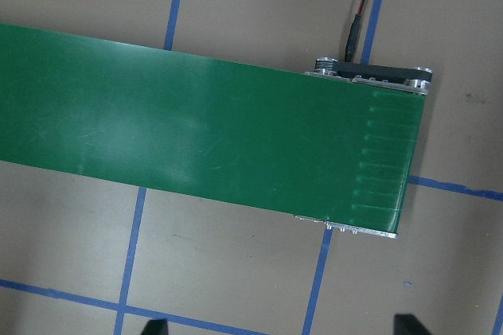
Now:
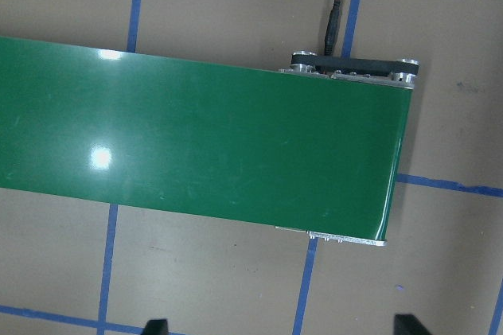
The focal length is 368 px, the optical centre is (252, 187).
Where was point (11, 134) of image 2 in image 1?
[56, 119]
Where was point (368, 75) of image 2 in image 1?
[385, 81]
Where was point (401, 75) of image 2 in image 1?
[416, 81]
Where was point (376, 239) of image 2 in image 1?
[389, 231]
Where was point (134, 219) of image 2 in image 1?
[160, 207]
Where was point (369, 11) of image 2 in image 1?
[387, 25]
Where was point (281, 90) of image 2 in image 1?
[306, 90]
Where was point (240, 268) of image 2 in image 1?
[257, 258]
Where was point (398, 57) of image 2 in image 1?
[413, 66]
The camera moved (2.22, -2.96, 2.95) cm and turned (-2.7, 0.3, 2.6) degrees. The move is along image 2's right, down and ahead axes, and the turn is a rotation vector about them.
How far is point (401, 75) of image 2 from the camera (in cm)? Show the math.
In image 1: (416, 81)
Lens distortion: small
Without the rotation = (416, 81) rotated by (2.7, -0.3, -2.6) degrees = (411, 55)
Disparity in y = 55 - 75 = -20 px
Pixels from centre = 55 - 187 = -132 px
Depth = (focal length · move down - pixels from centre · move ahead) / disparity = (368 · (-2.96) - (-132) · 2.95) / (-20) = (-1089.28 - (-389.4)) / (-20) = -699.88 / (-20) = 35.0 cm
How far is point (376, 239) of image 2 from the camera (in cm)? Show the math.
In image 1: (389, 231)
Lens distortion: small
Without the rotation = (389, 231) rotated by (2.7, -0.3, -2.6) degrees = (388, 207)
Disparity in y = 207 - 239 = -32 px
Pixels from centre = 207 - 187 = 20 px
Depth = (focal length · move down - pixels from centre · move ahead) / disparity = (368 · (-2.96) - 20 · 2.95) / (-32) = (-1089.28 - 59) / (-32) = -1148.28 / (-32) = 35.9 cm
